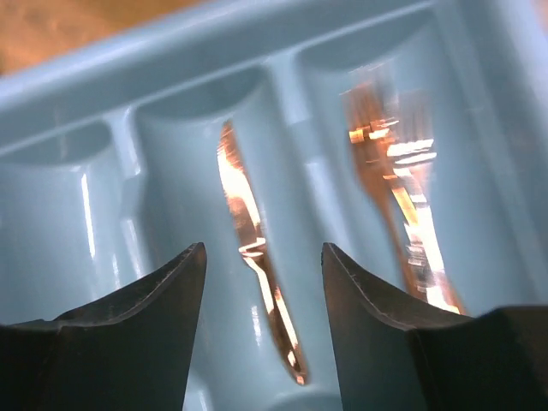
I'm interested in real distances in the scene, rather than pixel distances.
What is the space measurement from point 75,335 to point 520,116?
0.23 meters

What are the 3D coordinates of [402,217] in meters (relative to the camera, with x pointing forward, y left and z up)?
(0.251, -0.094, -0.008)

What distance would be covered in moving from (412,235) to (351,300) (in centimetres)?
17.9

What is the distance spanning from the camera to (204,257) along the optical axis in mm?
145

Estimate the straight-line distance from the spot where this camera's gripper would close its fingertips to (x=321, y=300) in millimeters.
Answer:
117

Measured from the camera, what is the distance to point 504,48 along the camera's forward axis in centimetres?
18.3

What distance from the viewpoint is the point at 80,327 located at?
0.198ft

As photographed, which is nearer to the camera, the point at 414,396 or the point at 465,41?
the point at 414,396

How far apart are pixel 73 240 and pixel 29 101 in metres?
0.11

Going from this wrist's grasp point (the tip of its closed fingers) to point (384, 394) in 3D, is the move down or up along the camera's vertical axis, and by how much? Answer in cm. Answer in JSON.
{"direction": "down", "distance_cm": 1.9}

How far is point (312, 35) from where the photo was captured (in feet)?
0.73

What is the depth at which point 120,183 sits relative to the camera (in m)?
0.24

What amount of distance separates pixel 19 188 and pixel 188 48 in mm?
183

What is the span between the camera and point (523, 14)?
177 mm

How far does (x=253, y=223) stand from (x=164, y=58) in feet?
0.43

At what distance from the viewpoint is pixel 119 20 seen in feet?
0.98

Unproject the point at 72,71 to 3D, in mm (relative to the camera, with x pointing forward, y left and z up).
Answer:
(204, 126, 84)

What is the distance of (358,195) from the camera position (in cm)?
25.6

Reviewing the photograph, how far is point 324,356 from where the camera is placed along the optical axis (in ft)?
0.82

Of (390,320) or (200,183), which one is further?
(200,183)

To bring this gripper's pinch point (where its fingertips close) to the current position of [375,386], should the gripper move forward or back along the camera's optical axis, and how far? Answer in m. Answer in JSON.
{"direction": "back", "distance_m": 0.078}

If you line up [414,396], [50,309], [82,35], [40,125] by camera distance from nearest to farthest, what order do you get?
1. [414,396]
2. [40,125]
3. [50,309]
4. [82,35]

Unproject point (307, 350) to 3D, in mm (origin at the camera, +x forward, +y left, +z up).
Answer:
(256, -24, -110)

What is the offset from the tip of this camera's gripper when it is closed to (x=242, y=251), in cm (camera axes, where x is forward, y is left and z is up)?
(11.6, 2.0, -1.5)

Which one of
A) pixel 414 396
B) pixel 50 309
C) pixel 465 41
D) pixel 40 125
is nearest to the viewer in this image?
pixel 414 396

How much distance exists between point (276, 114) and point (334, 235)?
0.10 meters

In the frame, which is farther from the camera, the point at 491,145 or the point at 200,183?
the point at 200,183
